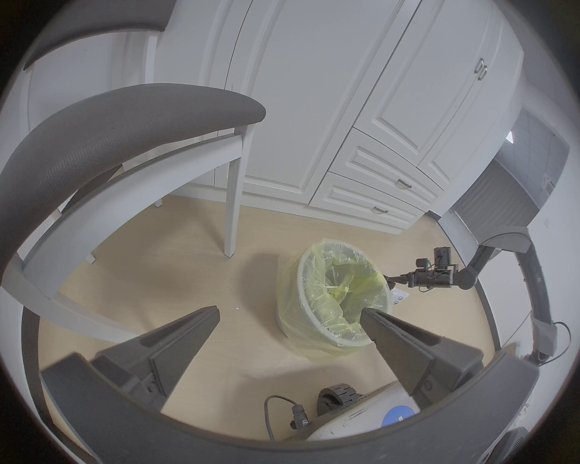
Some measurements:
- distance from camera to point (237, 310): 40 cm
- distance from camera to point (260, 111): 19 cm
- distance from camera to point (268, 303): 45 cm
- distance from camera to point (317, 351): 26 cm
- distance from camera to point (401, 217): 83 cm
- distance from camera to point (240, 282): 46 cm
